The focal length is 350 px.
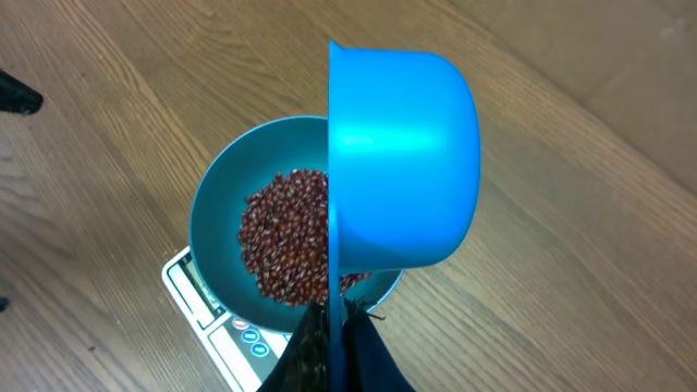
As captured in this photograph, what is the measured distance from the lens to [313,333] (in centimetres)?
7.2

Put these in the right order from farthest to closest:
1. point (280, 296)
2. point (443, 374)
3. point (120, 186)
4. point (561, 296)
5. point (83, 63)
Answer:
point (83, 63), point (120, 186), point (561, 296), point (443, 374), point (280, 296)

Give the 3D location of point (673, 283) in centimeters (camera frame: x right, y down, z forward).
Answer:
(32.9, 9.0, 35.1)

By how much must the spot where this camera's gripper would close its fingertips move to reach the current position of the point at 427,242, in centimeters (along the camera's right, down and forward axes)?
(2.2, -2.2, 0.1)

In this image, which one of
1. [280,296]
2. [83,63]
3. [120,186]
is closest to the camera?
[280,296]

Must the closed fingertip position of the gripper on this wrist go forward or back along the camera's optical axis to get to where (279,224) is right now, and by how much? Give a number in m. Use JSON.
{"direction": "forward", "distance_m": 0.212}

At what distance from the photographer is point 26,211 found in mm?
365

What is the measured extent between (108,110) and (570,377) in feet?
1.824

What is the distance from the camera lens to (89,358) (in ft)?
1.047

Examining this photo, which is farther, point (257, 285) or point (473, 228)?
point (473, 228)

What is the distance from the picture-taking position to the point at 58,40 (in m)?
0.439

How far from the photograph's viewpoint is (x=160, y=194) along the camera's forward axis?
373 mm

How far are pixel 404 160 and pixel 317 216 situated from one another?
0.721 ft

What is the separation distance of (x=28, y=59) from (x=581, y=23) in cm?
63.8

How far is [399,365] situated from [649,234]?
0.976ft

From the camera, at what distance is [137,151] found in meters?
0.389

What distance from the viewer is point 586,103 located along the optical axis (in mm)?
417

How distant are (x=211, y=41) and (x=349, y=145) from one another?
1.423 feet

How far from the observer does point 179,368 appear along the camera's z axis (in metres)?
0.317

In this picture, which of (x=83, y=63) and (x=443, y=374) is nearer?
(x=443, y=374)

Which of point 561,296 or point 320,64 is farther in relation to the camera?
point 320,64

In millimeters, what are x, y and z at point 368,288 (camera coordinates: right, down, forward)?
(19, 77, 289)

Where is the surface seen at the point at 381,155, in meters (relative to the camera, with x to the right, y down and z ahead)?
(0.009, -0.010, 0.087)

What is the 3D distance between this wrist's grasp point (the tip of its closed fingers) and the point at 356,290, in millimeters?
207

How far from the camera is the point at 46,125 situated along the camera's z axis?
399 millimetres

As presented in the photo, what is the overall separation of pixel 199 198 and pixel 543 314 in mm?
331

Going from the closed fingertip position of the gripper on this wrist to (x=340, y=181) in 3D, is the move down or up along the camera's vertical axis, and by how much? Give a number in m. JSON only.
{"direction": "up", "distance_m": 0.038}
